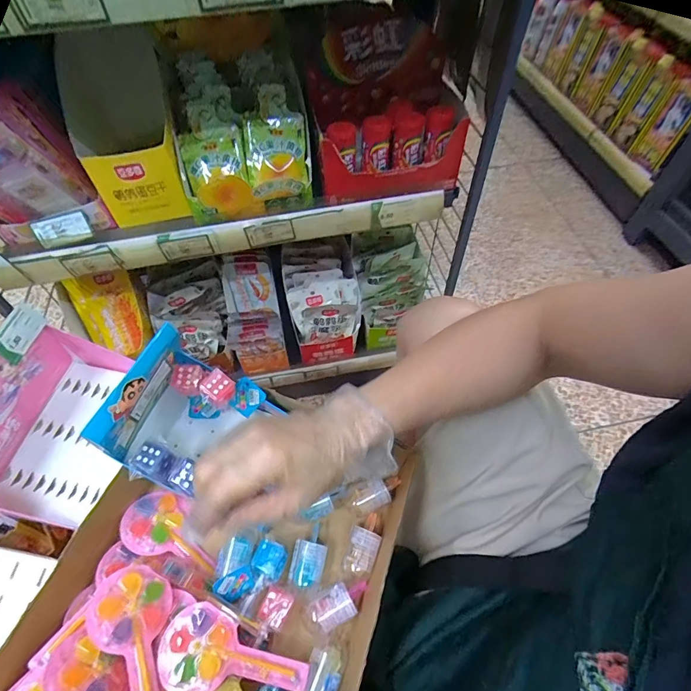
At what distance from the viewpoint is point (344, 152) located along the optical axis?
1.551ft

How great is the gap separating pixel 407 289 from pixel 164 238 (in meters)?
0.392

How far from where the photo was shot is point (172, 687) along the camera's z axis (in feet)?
1.075

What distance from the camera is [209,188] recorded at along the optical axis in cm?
46.4

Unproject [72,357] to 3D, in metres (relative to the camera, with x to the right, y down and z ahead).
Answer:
(-0.392, 0.017, 0.561)

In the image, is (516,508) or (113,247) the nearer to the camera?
(516,508)

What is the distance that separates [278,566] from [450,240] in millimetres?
508

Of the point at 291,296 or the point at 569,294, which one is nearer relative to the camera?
the point at 569,294

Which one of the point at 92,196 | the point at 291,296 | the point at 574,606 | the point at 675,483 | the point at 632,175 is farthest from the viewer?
the point at 632,175

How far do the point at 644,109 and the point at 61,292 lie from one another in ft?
5.228

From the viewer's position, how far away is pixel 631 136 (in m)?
1.241

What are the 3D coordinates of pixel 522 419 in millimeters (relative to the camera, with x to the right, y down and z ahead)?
(176, 73, 394)

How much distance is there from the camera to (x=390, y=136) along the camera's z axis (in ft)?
1.581

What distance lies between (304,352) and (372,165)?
0.334 m

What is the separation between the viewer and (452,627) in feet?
1.213

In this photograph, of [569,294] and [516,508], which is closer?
[569,294]

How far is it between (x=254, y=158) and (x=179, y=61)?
131 mm

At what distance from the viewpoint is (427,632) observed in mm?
381

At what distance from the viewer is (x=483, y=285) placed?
1.085 metres

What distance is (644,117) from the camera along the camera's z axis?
120.6 cm

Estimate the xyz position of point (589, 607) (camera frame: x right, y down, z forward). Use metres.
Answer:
(0.162, 0.175, 0.262)

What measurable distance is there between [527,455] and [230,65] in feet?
1.841

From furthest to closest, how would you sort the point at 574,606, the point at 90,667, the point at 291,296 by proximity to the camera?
1. the point at 291,296
2. the point at 90,667
3. the point at 574,606
